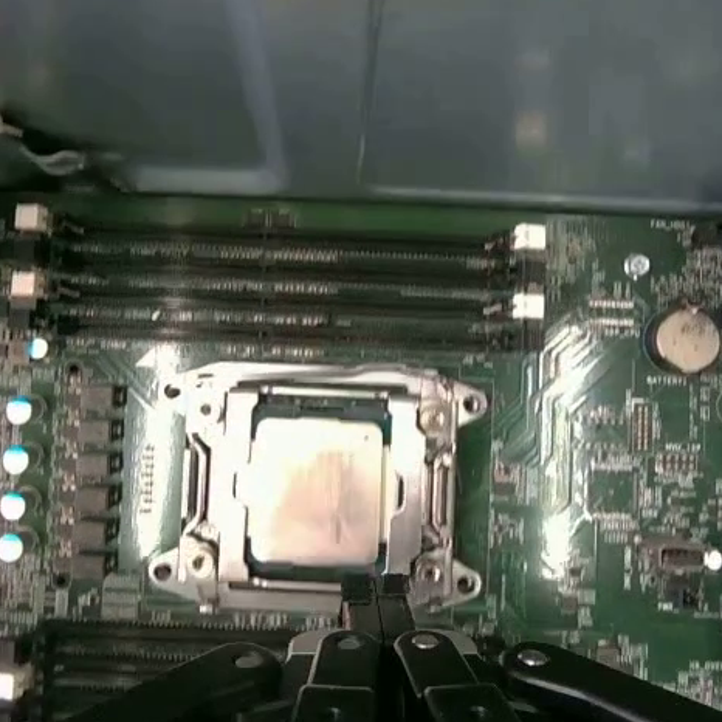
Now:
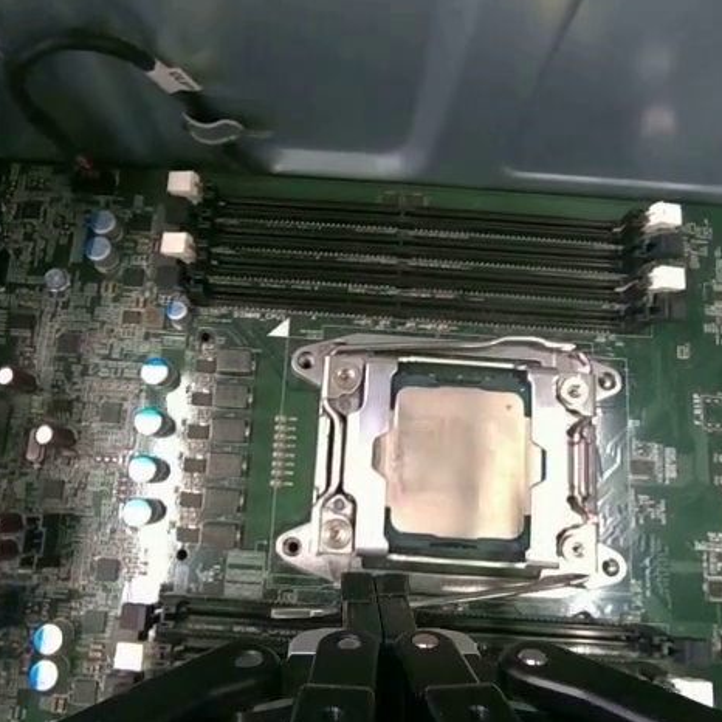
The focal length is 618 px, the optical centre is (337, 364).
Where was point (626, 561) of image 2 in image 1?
[482, 578]
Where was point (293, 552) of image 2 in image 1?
[164, 577]
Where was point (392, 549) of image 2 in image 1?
[253, 574]
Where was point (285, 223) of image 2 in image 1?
[149, 248]
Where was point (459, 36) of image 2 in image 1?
[267, 87]
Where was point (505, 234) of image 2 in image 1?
[374, 253]
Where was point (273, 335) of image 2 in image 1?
[140, 365]
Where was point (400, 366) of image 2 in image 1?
[261, 398]
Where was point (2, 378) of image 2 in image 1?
out of view
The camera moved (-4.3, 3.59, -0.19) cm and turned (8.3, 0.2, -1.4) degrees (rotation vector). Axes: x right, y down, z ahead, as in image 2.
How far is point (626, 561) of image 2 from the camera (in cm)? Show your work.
Same point in image 1: (482, 578)
Lens distortion: small
Corrected for the turn = (482, 578) rotated by (-8.3, -0.2, 1.4) degrees = (482, 688)
Parallax in x = 482 − 626 = -144 px
Pixels from centre = 482 − 337 = 145 px
Depth = (focal length × move right − pixels from centre × move ahead) / parallax = (618 × (-4.3) − 145 × (-0.19)) / (-144) = (-2657.4 − (-27.55)) / (-144) = -2629.85 / (-144) = 18.3 cm
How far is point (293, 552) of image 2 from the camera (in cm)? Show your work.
Same point in image 1: (164, 577)
Lens distortion: small
Corrected for the turn = (164, 577) rotated by (-8.3, -0.2, 1.4) degrees = (144, 679)
Parallax in x = 144 − 293 = -149 px
Pixels from centre = 144 − 337 = -193 px
Depth = (focal length × move right − pixels from centre × move ahead) / parallax = (618 × (-4.3) − (-193) × (-0.19)) / (-149) = (-2657.4 − 36.67) / (-149) = -2694.07 / (-149) = 18.1 cm
